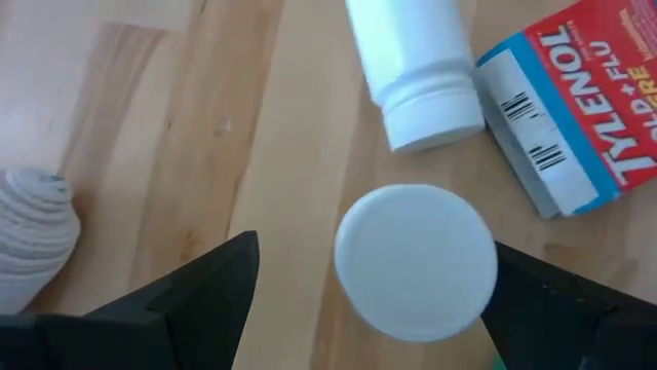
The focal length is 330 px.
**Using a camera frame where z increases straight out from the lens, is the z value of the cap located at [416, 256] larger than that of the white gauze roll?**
no

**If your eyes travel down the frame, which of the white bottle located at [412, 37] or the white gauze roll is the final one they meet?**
the white gauze roll

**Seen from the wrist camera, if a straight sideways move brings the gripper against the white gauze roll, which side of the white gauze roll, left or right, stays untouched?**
left

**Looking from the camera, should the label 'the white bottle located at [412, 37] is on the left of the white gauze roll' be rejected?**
yes

